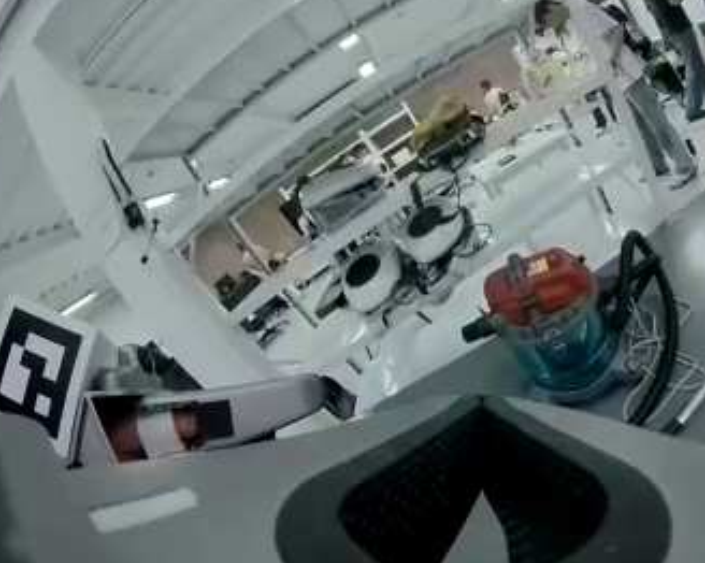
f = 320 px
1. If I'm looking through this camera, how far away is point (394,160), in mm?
5185
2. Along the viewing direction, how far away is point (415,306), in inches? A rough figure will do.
52
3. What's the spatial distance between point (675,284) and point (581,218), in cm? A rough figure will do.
119
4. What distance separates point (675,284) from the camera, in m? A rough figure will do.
0.73
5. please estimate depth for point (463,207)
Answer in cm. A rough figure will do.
130
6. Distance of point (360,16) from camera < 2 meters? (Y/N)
Y
